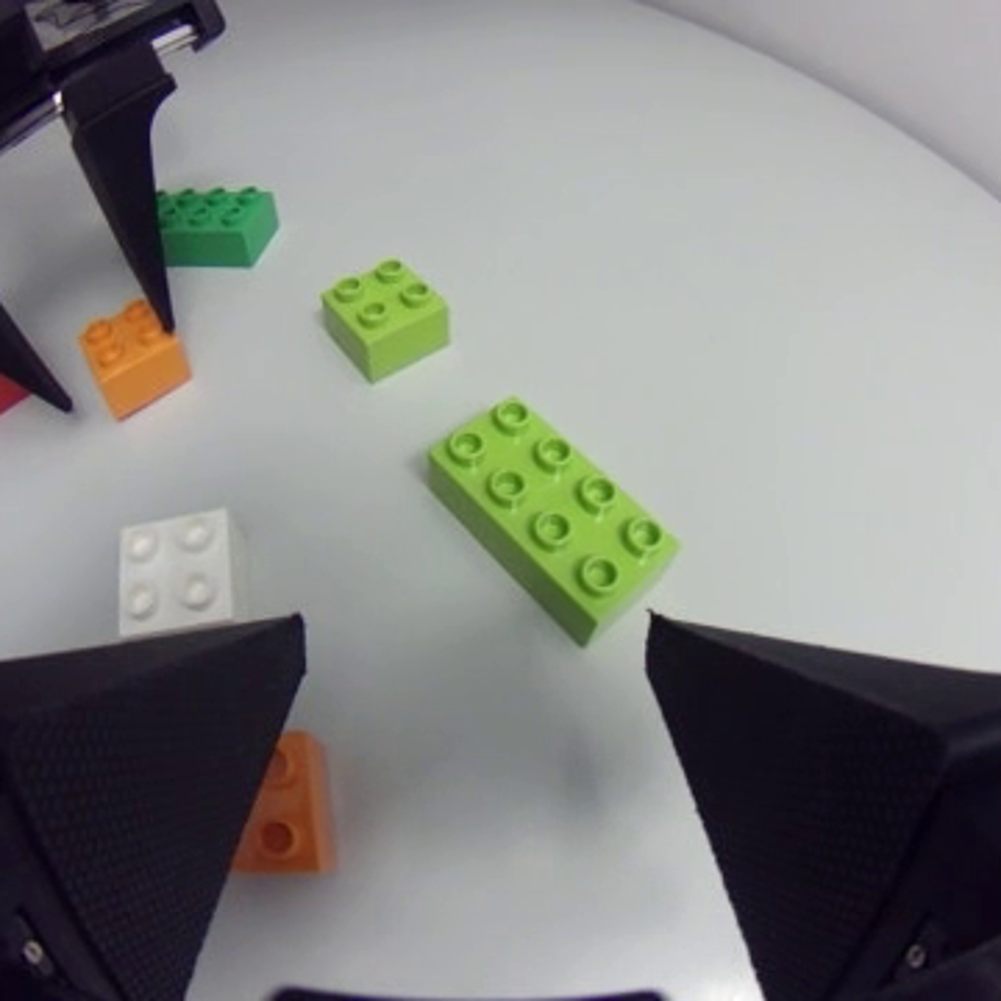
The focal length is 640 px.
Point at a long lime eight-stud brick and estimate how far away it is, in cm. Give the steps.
Position in the image: (560, 526)
Edges: (462, 426), (635, 599)
Span in the image = sqrt((635 - 462)^2 + (599 - 426)^2) = 245 px
Real span ≈ 6.3 cm
Depth = focal length * real span / span in the image = 640 * 6.3 / 245 = 16.5 cm
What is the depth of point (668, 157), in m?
0.31
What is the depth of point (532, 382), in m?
0.21
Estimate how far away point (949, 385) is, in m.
0.22
